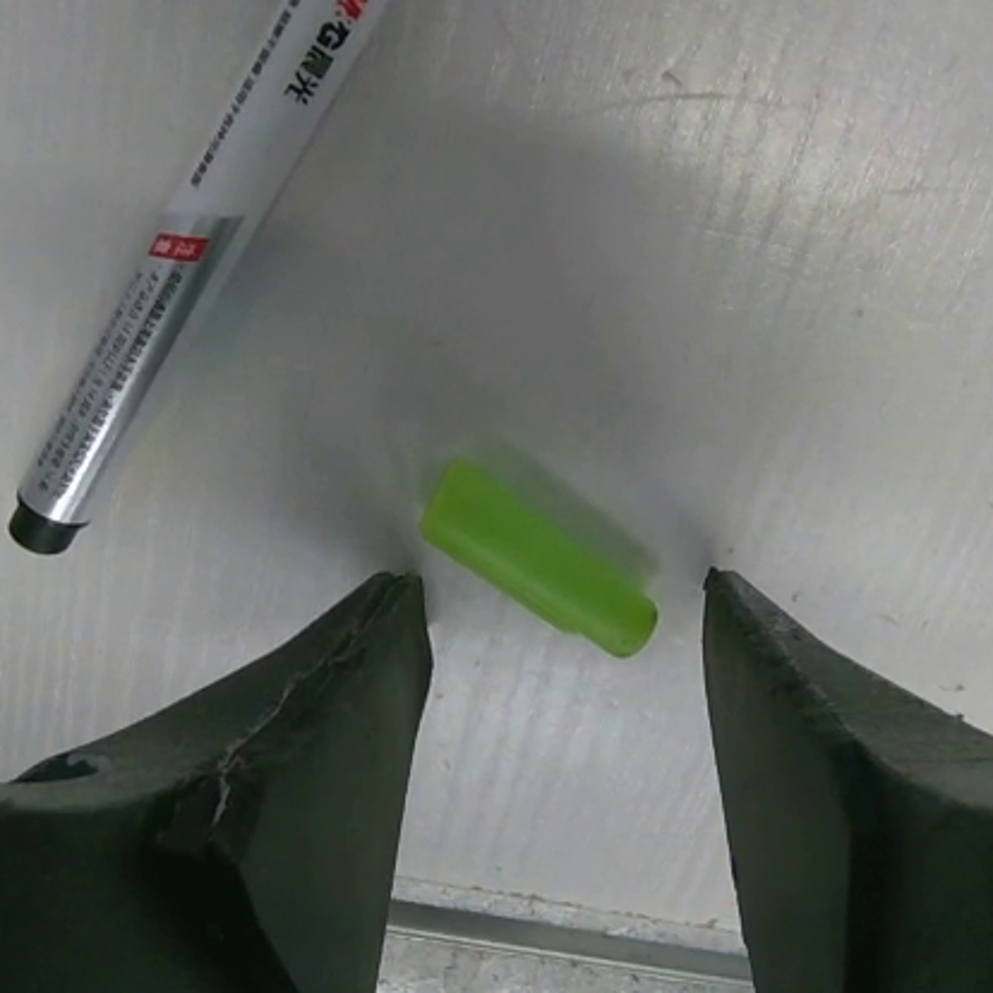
### Measuring horizontal pixel position from the image's left edge, is the black cap at pixel (39, 533) nearer to that edge than the light green pen cap at pixel (476, 516)?
A: no
B: yes
B: yes

### To put the light green pen cap at pixel (476, 516) on the opposite side of the black cap at pixel (39, 533) in the camera's view, should it be moved right or left?
A: right
B: left
B: left

